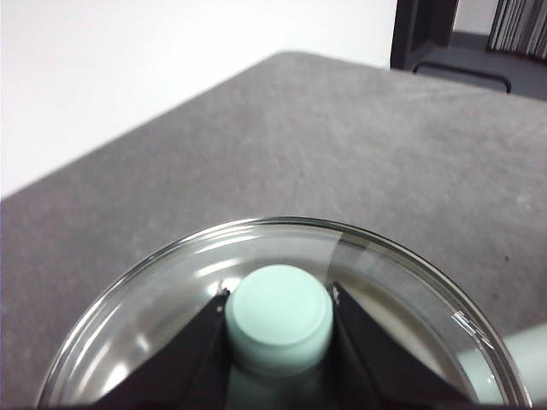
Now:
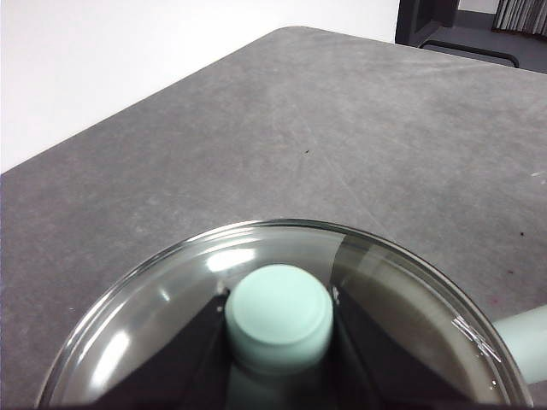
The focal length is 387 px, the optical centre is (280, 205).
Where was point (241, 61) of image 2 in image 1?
[239, 86]
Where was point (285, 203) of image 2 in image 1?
hidden
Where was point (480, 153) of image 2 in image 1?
[468, 178]
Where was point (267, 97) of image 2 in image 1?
[263, 122]
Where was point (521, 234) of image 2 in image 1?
[506, 259]
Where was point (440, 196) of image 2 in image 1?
[429, 220]
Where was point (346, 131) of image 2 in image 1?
[339, 156]
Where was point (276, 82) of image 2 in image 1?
[273, 107]
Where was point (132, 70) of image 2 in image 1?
[133, 95]
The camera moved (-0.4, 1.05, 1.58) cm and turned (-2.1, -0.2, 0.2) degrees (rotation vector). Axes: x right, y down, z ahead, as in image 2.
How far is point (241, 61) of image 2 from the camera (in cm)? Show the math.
In image 1: (239, 86)
Lens distortion: small
Without the rotation = (239, 86) rotated by (2.1, 0.2, -0.2) degrees = (239, 70)
Parallax in y = 70 - 61 = 9 px, too small to triangulate
Depth ≈ 68.1 cm
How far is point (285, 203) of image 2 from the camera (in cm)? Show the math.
In image 1: hidden, so can't triangulate
Depth ≈ 41.4 cm
